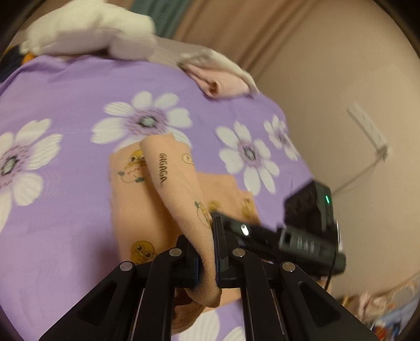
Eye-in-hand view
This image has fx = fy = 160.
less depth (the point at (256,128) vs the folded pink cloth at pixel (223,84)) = The folded pink cloth at pixel (223,84)
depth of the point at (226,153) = 40.0 cm
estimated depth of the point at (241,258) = 7.2 cm
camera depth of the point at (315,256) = 9.9 cm
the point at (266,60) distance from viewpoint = 113.5 cm
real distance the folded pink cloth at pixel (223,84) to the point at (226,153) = 23.9 cm
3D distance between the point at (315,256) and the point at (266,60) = 163.0 cm
